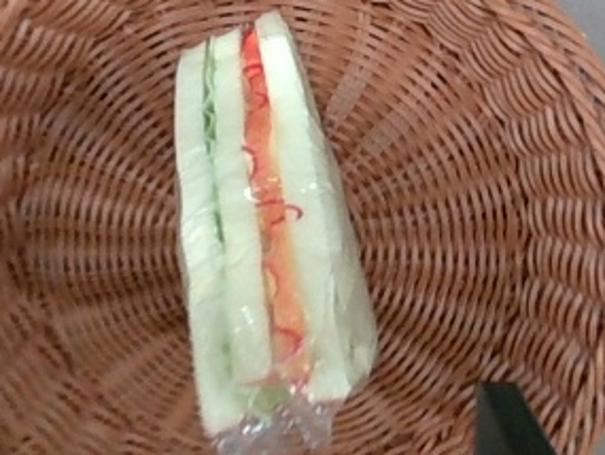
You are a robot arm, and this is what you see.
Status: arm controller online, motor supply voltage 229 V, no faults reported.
> Camera distance of point [538, 88]?
307 millimetres.
> Am I right that point [260, 113] is closer to the camera than point [128, 26], or not? (yes/no)
Yes.
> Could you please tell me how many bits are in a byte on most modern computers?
Eight bits.
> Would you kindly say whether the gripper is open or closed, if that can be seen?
I can't tell, because only a dark shape at the bottom edge is visible.
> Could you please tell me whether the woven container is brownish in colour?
Yes, the woven container is a reddish-brown colour.
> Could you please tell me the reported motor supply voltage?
229 V
> Is the sandwich at [264, 226] nearer the camera than the basket at [508, 162], or is it the reverse?
The sandwich.
> Between the basket at [508, 162] and point [128, 26], what's the distance?
169 millimetres.
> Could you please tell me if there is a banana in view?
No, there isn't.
